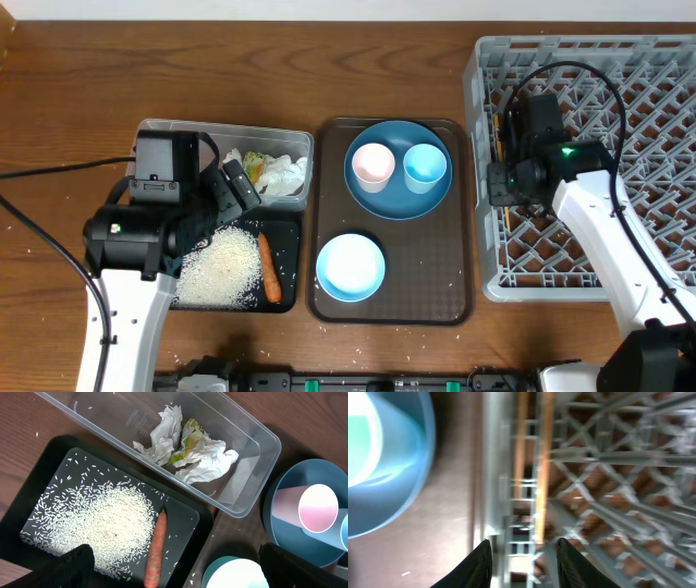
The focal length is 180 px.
Depth-wise, along the approach, the carrot near (156, 549) lies in front of the fingers by 14.4 cm.
The lateral move that lines the hand up with the black tray near (32, 473) is 18.9 cm left.
The three-part move needed to put the fingertips on the wrapper near (188, 441) is 2.0 cm right, 2.3 cm up and 19.4 cm forward.
In the photo, the carrot near (156, 549) is found to the left of the gripper.
